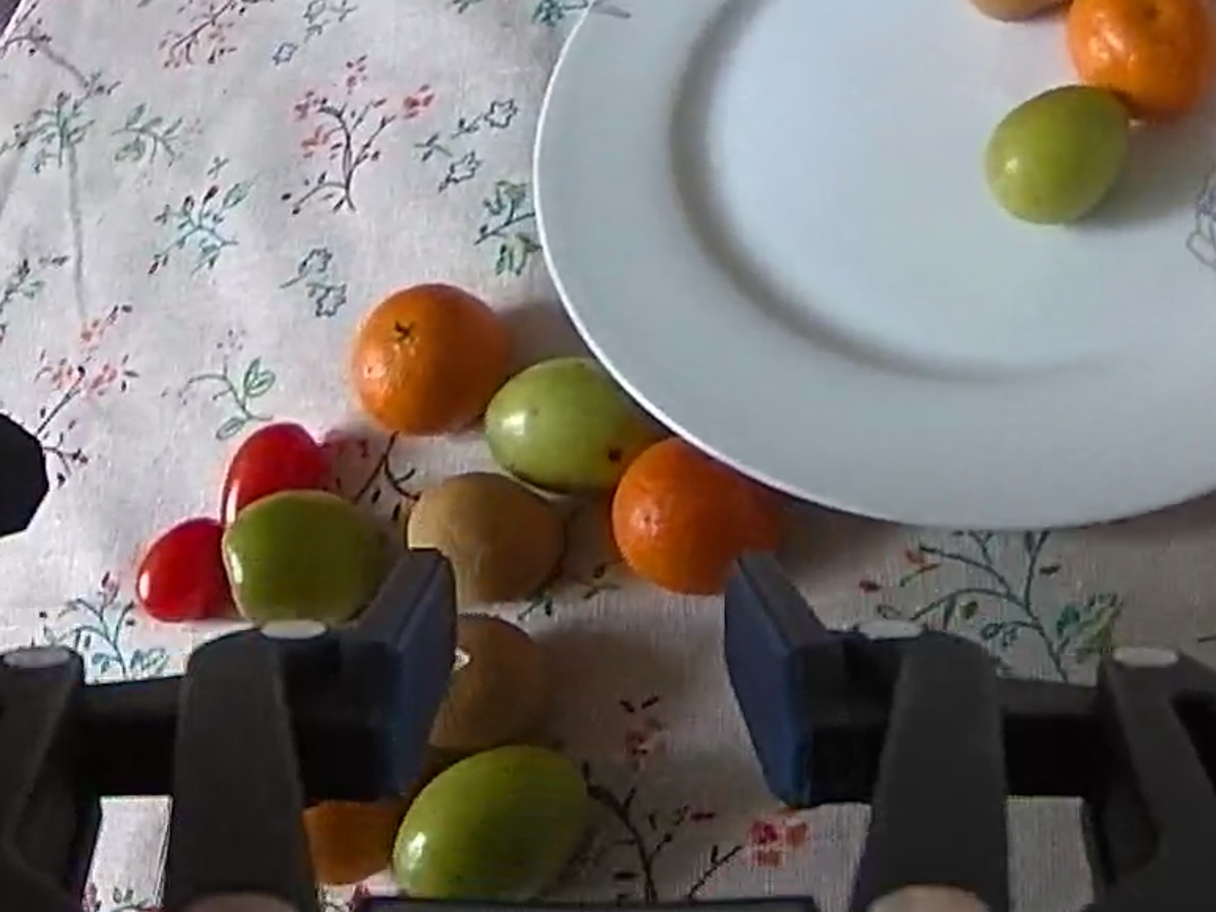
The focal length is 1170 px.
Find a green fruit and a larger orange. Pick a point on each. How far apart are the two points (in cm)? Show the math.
Green fruit: pixel (498, 826), depth ≈ 17.9 cm
Larger orange: pixel (427, 348), depth ≈ 24.1 cm
Offset in the image plane ≈ 7.9 cm
Depth offset = 24.1 - 17.9 = 6.2 cm
Total distance = √(offset in the image plane² + depth offset²) = √(7.9² + 6.2²) = 10.0 cm
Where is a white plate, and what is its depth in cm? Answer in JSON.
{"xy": [777, 235], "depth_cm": 23.9}
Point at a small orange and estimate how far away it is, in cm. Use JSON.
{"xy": [1145, 37], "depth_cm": 20.4}
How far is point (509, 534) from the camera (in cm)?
21.5
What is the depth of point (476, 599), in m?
0.22
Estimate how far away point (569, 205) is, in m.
0.25
